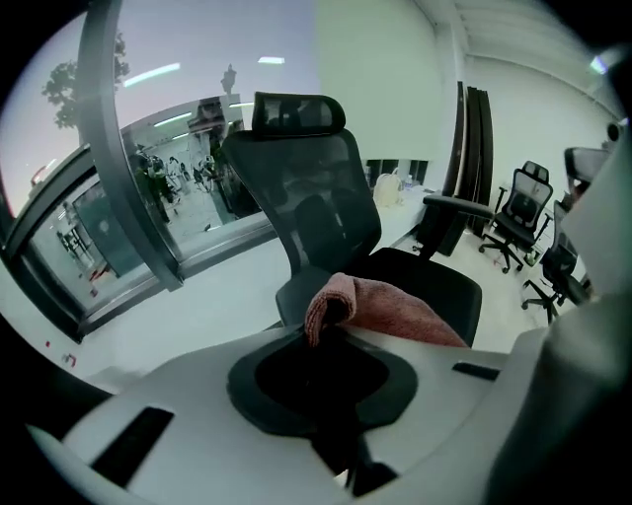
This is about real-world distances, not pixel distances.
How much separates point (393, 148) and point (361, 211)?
0.766m

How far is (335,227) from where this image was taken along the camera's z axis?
0.513m

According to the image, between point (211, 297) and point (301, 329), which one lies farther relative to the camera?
point (211, 297)

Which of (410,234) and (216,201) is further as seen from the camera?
(410,234)

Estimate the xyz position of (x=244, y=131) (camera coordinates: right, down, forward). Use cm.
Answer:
(-20.7, -34.4, 33.2)

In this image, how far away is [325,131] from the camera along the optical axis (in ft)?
1.552

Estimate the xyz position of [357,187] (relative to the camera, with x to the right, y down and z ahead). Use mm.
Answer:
(170, -267, 580)

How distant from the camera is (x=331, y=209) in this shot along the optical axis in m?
0.505

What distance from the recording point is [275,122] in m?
0.357

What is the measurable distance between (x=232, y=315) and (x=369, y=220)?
739 millimetres

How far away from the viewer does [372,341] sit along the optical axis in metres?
0.073

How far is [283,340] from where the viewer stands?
0.078 m

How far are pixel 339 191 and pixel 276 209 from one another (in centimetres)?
25.6

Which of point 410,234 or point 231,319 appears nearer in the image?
point 231,319

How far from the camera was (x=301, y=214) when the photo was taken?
44.1cm

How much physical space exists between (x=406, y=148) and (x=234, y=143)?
129.0 cm

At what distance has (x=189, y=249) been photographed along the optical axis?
23.63 inches

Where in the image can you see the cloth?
[391, 308]
